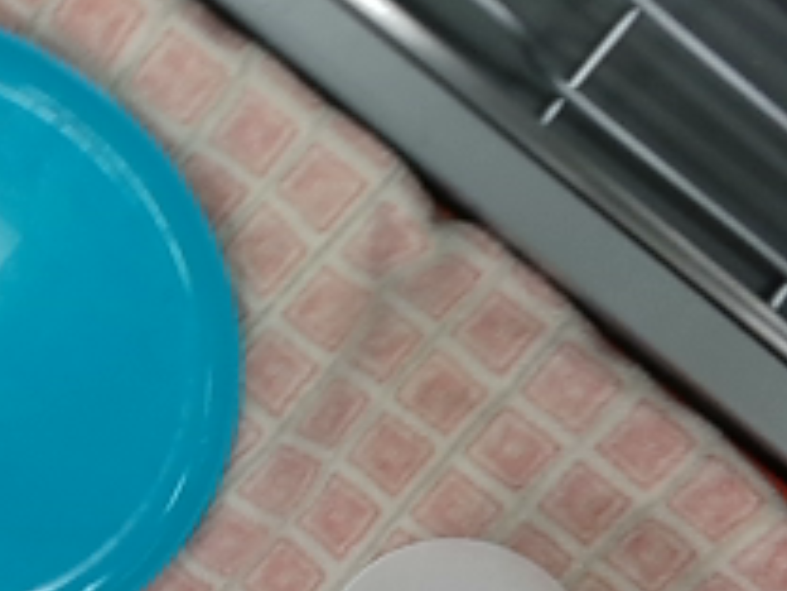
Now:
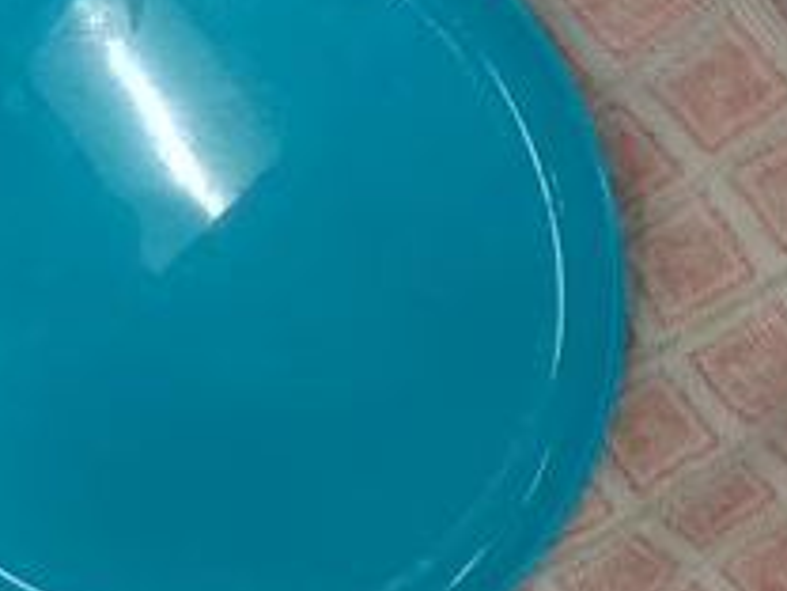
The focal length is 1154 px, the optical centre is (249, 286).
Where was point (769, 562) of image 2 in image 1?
[377, 446]
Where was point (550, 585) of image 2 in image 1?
[235, 497]
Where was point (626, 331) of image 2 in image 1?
[240, 307]
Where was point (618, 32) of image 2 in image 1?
[180, 108]
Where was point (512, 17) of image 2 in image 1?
[108, 109]
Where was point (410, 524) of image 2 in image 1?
[127, 479]
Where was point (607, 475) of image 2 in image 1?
[252, 408]
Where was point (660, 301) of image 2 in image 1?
[256, 280]
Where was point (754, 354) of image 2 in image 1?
[321, 302]
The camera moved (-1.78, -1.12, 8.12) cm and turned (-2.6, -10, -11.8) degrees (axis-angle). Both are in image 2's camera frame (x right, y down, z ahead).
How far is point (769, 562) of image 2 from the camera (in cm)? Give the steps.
Same point in image 1: (377, 446)
Lens distortion: small
Without the rotation = (377, 446) rotated by (2.6, 10, 11.8) degrees = (553, 442)
Disparity in x = 553 − 769 = -216 px
Pixels from centre = 553 − 249 = 304 px
Depth = (focal length × move right − pixels from centre × move ahead) ÷ disparity = (1154 × (-1.78) − 304 × 8.12) ÷ (-216) = (-2054.12 − 2468.48) ÷ (-216) = -4522.6 ÷ (-216) = 20.9 cm
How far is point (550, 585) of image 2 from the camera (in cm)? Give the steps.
Same point in image 1: (235, 497)
Lens distortion: small
Without the rotation = (235, 497) rotated by (2.6, 10, 11.8) degrees = (398, 459)
Disparity in x = 398 − 550 = -152 px
Pixels from centre = 398 − 249 = 149 px
Depth = (focal length × move right − pixels from centre × move ahead) ÷ disparity = (1154 × (-1.78) − 149 × 8.12) ÷ (-152) = (-2054.12 − 1209.88) ÷ (-152) = -3264 ÷ (-152) = 21.5 cm
